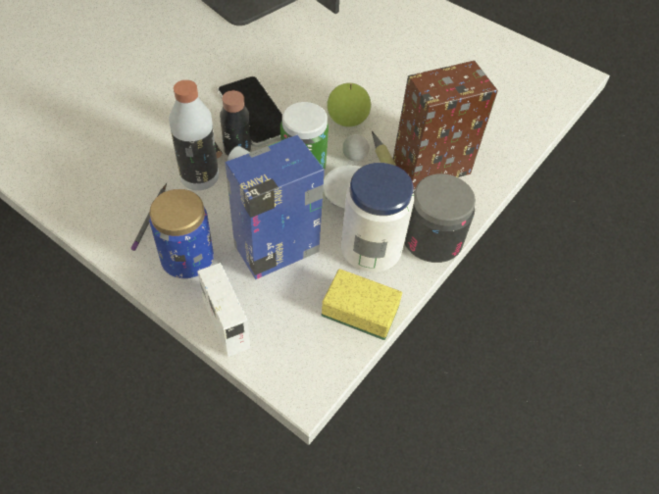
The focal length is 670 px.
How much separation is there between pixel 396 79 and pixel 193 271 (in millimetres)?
502

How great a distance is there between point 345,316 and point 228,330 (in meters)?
0.149

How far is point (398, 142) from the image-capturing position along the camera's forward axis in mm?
973

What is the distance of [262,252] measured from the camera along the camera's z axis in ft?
2.740

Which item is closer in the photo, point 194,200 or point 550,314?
point 194,200

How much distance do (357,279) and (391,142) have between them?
11.34 inches

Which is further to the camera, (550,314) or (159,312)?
(550,314)

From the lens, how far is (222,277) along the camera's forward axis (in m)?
0.792

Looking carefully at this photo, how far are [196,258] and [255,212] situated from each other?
0.123 meters

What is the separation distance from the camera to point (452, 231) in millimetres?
845

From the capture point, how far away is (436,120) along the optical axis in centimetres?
87.5

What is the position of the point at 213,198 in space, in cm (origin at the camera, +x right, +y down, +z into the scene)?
(-16.7, -7.0, 95.4)

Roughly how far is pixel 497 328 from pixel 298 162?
3.451 feet

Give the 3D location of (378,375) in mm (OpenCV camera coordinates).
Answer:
(115, 306, 1585)

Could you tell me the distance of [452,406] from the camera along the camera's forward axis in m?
1.550

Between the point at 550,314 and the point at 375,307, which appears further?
the point at 550,314

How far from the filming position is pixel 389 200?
79.3 centimetres

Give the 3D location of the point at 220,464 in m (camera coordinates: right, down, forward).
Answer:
(-0.238, 0.472, 1.444)

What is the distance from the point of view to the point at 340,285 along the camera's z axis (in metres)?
0.836

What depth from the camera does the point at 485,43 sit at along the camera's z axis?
119.2cm

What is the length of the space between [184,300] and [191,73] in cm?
44.5
